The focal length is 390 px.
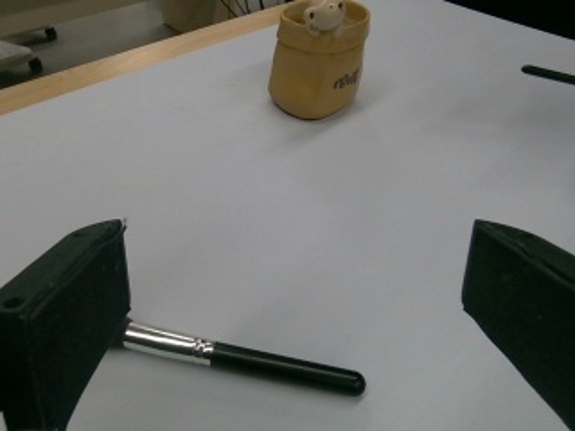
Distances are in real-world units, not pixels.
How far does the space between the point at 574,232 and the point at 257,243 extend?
0.209 metres

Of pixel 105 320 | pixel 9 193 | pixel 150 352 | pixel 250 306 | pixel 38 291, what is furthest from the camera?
pixel 9 193

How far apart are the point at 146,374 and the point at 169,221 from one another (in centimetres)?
10.2

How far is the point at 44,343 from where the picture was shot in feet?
0.197

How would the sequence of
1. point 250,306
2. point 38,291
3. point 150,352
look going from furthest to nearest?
point 250,306
point 150,352
point 38,291

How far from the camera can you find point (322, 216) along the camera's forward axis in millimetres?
268

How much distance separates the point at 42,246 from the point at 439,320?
240 millimetres

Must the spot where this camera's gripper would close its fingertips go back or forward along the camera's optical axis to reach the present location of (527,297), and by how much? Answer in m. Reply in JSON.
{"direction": "back", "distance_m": 0.033}

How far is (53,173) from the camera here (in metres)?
0.281

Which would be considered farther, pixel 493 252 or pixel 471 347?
pixel 471 347

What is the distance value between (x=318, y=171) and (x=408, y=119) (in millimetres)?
115

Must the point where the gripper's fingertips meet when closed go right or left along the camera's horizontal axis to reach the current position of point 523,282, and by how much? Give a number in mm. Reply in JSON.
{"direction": "right", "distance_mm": 45}

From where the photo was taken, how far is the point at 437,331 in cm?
21.4

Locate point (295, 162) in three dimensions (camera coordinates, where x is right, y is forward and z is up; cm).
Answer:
(0.6, 30.6, 4.2)

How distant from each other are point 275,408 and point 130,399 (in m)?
0.068

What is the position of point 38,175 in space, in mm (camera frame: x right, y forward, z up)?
(-189, 279, 31)

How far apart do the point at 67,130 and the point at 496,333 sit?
1.134 ft

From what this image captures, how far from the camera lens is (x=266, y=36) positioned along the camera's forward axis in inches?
18.65

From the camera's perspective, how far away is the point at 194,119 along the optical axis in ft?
1.115

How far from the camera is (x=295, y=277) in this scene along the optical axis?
23.2cm

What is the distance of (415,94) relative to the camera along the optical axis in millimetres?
389

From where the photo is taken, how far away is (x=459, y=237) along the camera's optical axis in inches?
10.31

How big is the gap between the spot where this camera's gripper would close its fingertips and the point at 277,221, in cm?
14.9

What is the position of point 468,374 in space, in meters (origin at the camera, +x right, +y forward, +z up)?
(0.088, 0.198, -0.078)

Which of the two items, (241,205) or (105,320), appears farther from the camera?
(241,205)

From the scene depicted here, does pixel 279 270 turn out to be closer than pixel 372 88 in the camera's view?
Yes

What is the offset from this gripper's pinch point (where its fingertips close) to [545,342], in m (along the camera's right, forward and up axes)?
(0.047, -0.037, -0.017)
